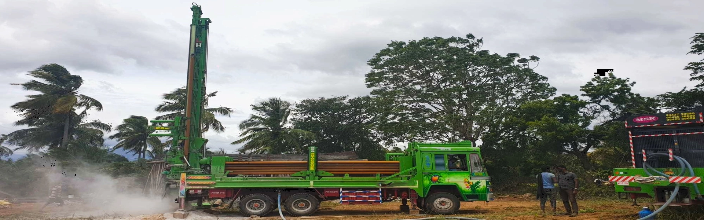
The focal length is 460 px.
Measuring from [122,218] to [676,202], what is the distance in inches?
535

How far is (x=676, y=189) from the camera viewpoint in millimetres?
9719

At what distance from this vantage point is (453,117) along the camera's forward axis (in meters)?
27.1

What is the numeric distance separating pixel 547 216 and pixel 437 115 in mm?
16662

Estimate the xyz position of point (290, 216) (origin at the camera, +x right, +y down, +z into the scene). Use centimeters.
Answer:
(-182, 313, 1350)

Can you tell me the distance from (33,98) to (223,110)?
1121 centimetres

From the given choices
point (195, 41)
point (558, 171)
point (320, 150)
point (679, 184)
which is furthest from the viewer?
point (320, 150)

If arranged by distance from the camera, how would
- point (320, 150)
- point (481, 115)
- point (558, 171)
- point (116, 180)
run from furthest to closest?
point (320, 150) → point (481, 115) → point (116, 180) → point (558, 171)

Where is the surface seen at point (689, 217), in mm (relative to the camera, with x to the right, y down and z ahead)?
(7557, 2418, 10273)

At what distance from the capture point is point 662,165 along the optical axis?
37.5ft

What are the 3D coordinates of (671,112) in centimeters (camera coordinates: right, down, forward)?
(752, 6, 1080)

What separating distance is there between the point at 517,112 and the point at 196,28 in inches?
740

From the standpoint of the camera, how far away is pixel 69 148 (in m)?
25.7

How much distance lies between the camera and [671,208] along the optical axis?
10805 mm

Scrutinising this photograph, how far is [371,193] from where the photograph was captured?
1366 centimetres

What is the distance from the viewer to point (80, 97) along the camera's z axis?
1166 inches

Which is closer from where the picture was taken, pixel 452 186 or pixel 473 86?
pixel 452 186

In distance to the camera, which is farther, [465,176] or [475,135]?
[475,135]

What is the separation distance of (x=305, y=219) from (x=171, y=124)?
224 inches

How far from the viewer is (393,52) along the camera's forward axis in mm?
31047

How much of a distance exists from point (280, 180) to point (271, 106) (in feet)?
60.5

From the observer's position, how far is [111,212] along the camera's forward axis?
14.3m

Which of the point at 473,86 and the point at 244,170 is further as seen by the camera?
the point at 473,86
